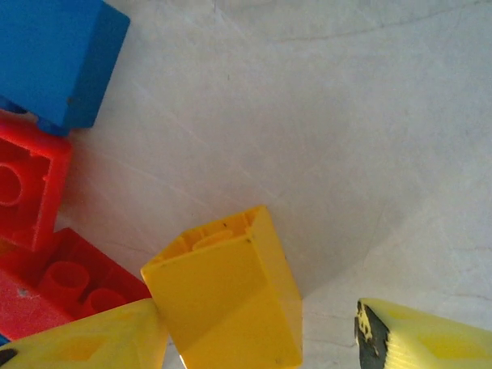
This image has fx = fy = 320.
- After an up-down flip of the picture, where would the red brick at [48, 291] sit relative to the yellow brick at [226, 303]: right or left?
A: left B: right
- A
- With pixel x growing to the right, is the x of the yellow brick at [226, 303] minus the x of the red brick at [48, 291] positive or negative?
A: negative B: positive
- B
